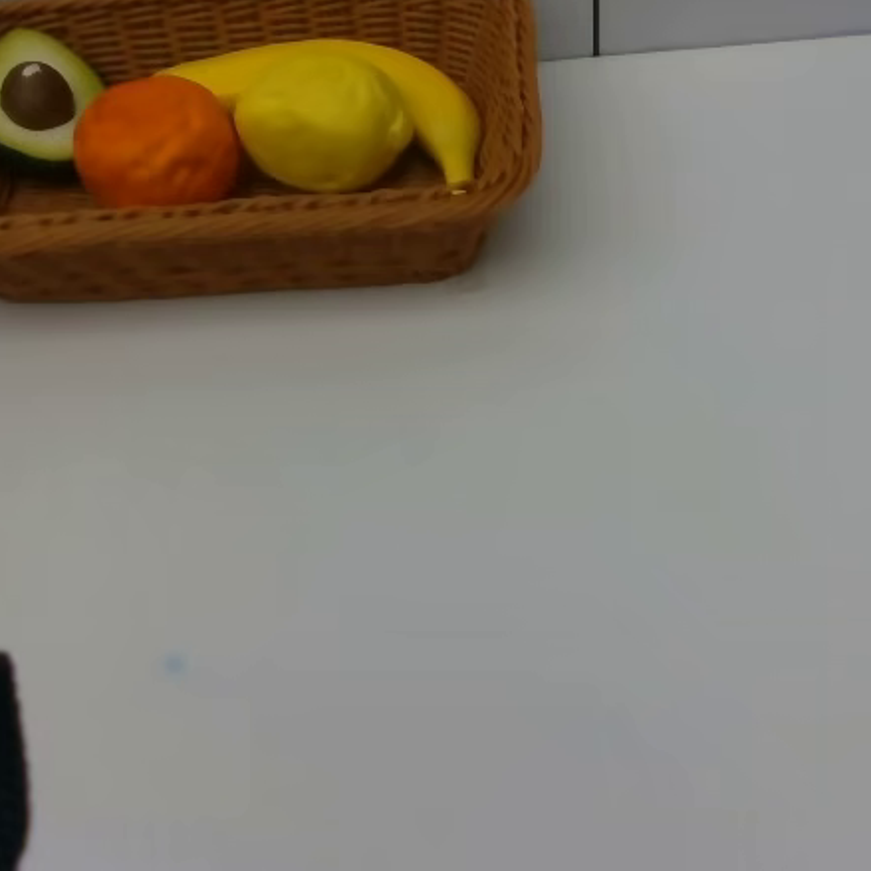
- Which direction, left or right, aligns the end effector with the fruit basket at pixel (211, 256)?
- left
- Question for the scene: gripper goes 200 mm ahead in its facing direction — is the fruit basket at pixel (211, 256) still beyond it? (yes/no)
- yes
